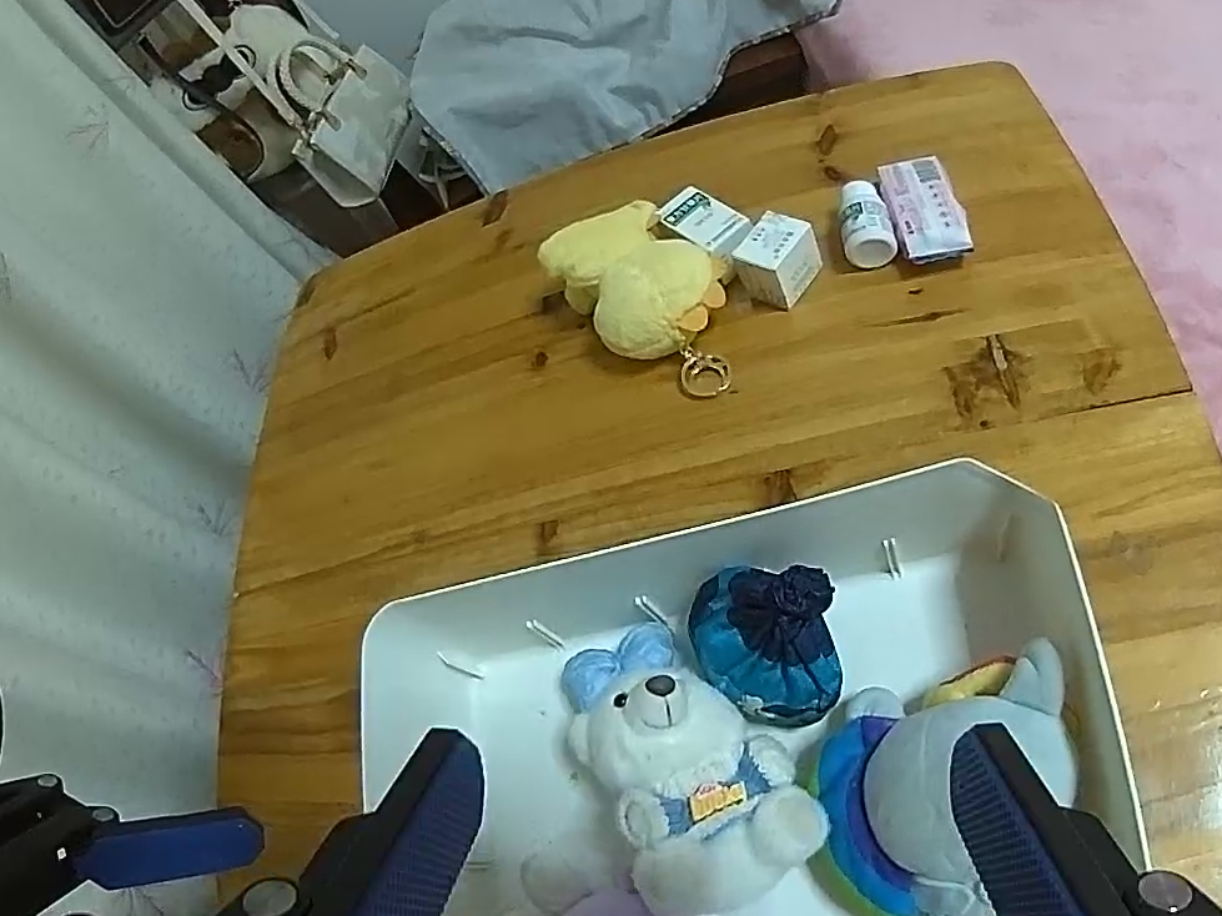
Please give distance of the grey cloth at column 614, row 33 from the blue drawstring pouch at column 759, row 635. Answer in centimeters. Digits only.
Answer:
83.2
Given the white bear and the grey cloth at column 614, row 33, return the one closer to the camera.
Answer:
white bear
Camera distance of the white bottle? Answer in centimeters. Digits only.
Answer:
42.0
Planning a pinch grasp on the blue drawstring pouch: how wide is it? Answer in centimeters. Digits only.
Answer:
6.1
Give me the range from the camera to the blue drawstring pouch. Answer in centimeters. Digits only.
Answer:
32.3
